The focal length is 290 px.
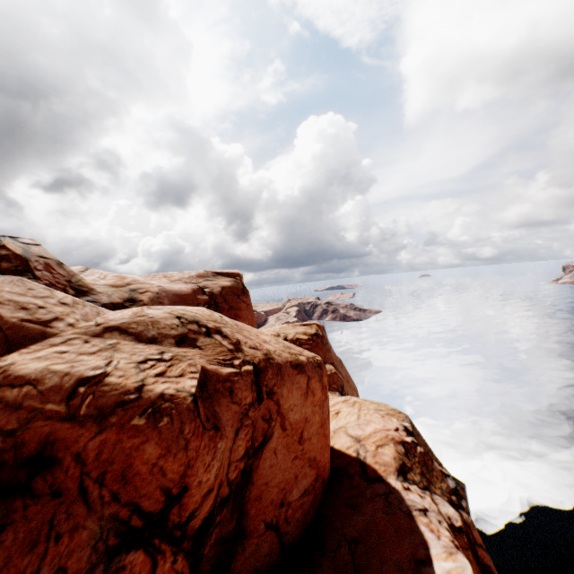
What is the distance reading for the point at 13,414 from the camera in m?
7.60

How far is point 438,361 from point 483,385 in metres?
15.3

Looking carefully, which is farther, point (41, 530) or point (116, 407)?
point (116, 407)

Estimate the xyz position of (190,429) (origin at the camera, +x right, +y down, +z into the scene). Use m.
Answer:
(-3.07, 4.53, 9.14)

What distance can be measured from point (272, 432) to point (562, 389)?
65.9 m

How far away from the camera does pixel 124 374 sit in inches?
373

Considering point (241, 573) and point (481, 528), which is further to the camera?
point (481, 528)

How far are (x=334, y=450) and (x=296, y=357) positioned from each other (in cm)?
816

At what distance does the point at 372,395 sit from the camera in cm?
5928

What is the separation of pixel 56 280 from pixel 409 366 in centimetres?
7535

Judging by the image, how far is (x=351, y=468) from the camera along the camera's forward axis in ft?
60.6

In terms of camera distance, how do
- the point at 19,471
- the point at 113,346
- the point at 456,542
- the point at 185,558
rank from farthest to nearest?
the point at 456,542 → the point at 113,346 → the point at 185,558 → the point at 19,471

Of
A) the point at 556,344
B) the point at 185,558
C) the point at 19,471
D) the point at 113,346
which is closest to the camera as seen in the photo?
the point at 19,471

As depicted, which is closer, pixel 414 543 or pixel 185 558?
pixel 185 558

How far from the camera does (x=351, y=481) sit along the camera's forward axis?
17.8 metres

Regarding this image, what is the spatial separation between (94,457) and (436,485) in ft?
62.2

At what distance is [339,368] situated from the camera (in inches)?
1690

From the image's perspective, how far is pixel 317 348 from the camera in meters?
37.8

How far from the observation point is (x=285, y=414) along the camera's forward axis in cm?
1484

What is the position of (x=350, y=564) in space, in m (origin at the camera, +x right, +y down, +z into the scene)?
(3.05, 13.40, 13.86)

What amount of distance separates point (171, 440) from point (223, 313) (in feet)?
43.3

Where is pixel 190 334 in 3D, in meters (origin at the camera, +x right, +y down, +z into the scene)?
(-4.44, 2.21, 13.23)

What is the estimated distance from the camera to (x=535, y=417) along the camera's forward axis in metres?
45.7
